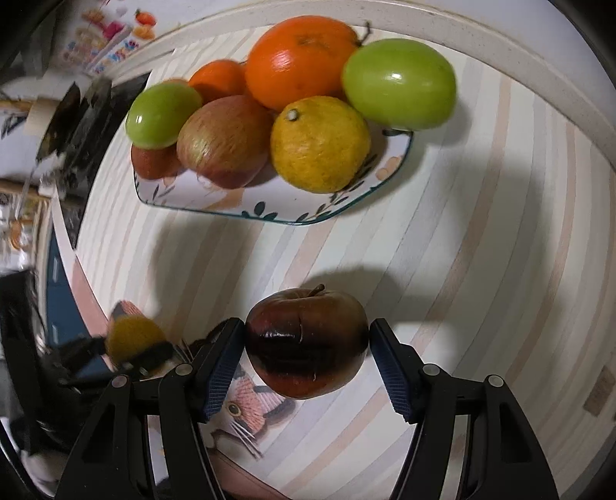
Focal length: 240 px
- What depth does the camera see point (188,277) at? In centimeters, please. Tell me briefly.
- Seen from the camera, point (188,277) lies at a depth of 20 cm.
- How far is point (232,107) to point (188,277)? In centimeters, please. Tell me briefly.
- Straight-line distance, point (232,107) to point (188,277): 15 cm.
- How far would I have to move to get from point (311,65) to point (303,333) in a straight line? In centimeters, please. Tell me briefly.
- The vector from point (311,65) to point (303,333) has a length of 14 cm.
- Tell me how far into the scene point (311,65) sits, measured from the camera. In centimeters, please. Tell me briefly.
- Along the camera's viewing axis, point (311,65) is 10 cm out.
